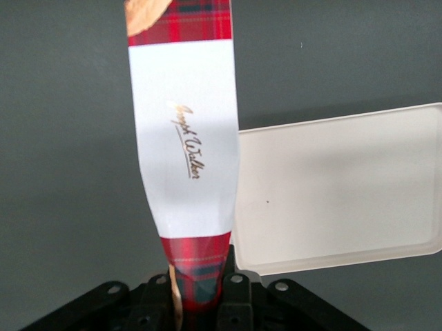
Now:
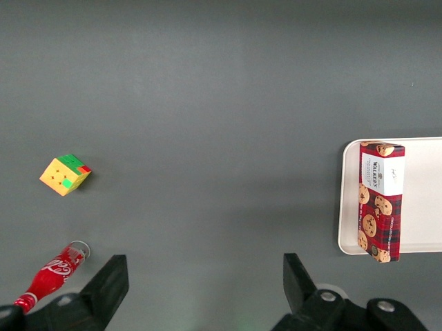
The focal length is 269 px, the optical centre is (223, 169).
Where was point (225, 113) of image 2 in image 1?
[64, 115]
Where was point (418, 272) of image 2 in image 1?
[351, 282]
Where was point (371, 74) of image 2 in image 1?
[243, 39]
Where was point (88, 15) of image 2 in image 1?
out of view
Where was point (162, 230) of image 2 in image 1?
[25, 266]
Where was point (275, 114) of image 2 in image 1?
[127, 109]
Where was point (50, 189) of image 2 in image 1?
out of view
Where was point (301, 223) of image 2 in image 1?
hidden
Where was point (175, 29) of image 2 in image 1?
out of view
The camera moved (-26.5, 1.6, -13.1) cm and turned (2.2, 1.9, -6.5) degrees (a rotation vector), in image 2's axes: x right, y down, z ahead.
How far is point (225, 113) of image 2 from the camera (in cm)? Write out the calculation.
In image 1: (64, 115)
Lens distortion: small
Without the rotation = (64, 115) rotated by (-2.2, -1.9, 6.5) degrees = (60, 106)
Shift in x = 60 - 225 = -165 px
Pixels from centre = 60 - 223 = -163 px
Depth = (focal length * move right - pixels from centre * move ahead) / shift = (269 * (-26.5) - (-163) * (-13.1)) / (-165) = (-7128.5 - 2135.3) / (-165) = -9263.8 / (-165) = 56.1 cm
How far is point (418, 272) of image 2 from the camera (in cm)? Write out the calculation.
In image 1: (351, 282)
Lens distortion: small
Without the rotation = (351, 282) rotated by (-2.2, -1.9, 6.5) degrees = (328, 306)
Shift in x = 328 - 418 = -90 px
Pixels from centre = 328 - 223 = 105 px
Depth = (focal length * move right - pixels from centre * move ahead) / shift = (269 * (-26.5) - 105 * (-13.1)) / (-90) = (-7128.5 - (-1375.5)) / (-90) = -5753 / (-90) = 63.9 cm
